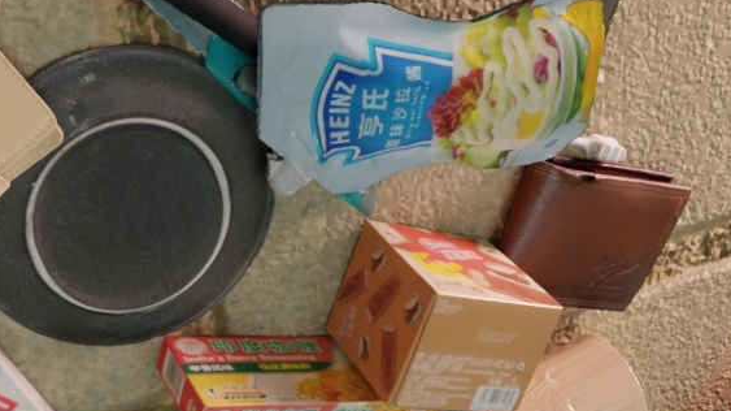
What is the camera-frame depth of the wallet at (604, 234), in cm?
77.5
